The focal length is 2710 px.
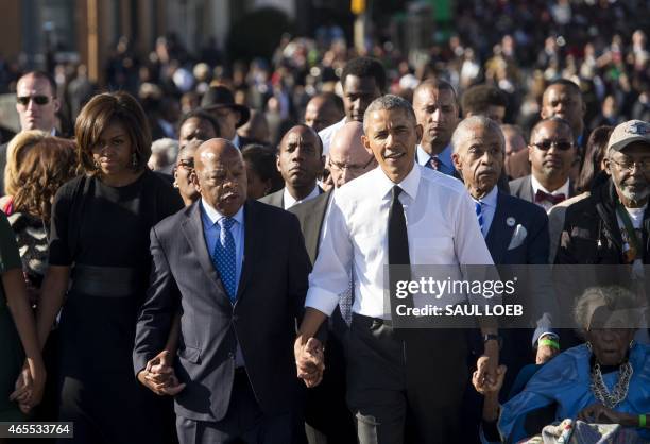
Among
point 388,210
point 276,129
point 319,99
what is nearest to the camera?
point 388,210

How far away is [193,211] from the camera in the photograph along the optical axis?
527 inches

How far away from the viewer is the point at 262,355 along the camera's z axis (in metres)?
13.1

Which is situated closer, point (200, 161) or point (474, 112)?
point (200, 161)

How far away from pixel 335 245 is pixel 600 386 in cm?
150

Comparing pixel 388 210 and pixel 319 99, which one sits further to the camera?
pixel 319 99

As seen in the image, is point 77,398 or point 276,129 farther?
point 276,129

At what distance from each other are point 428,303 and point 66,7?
67.0 metres

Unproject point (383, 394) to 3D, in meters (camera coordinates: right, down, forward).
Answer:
(0.28, 0.82, 12.89)

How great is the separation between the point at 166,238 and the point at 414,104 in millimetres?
5377

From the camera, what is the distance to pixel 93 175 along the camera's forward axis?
45.9ft

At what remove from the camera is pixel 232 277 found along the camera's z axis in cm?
1320

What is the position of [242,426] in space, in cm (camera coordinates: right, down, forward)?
(-40, 99, 1305)

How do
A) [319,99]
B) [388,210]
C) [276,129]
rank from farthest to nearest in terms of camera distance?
[276,129] > [319,99] > [388,210]

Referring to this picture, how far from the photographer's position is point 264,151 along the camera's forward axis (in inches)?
699

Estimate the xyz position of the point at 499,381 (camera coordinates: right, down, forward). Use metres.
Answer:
(0.82, 0.75, 12.68)

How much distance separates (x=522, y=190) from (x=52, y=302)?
4603 mm

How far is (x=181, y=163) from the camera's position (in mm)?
15789

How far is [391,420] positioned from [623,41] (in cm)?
6349

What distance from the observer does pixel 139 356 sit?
13.2 m

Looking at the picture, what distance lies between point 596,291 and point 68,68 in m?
38.3

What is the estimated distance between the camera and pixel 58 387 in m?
13.9

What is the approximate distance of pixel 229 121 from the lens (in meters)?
21.2
